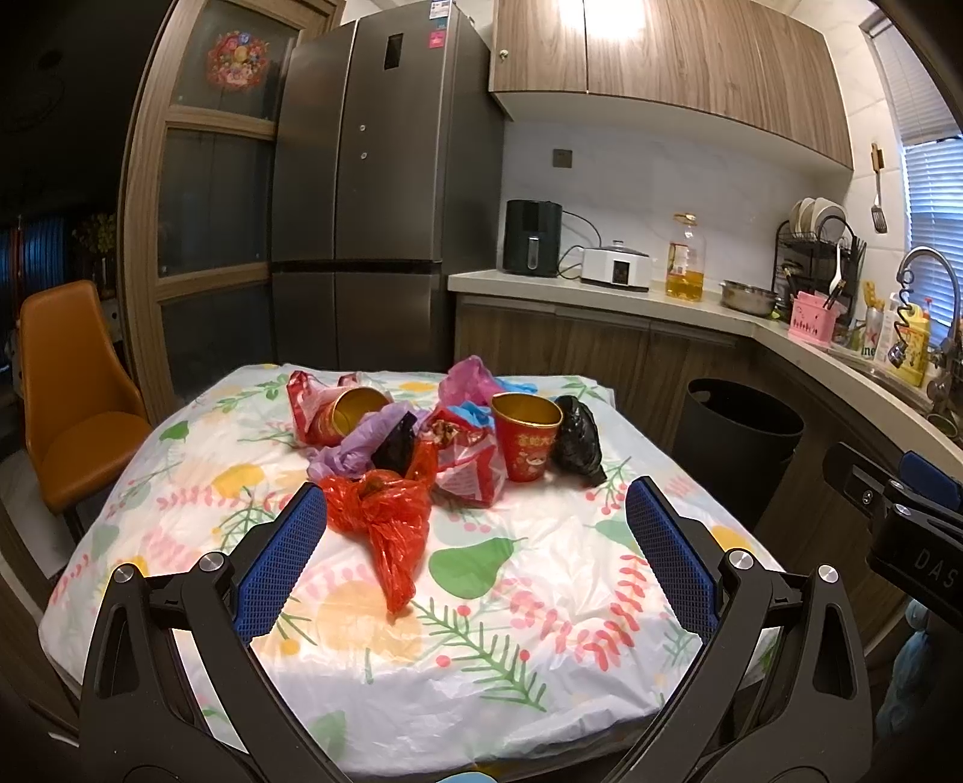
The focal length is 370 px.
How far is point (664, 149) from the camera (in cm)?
121.4
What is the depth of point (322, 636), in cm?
19.4
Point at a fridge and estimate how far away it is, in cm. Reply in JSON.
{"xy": [386, 194], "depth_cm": 97.1}
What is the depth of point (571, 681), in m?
0.196
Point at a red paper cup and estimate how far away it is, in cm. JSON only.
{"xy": [523, 438], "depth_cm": 36.8}
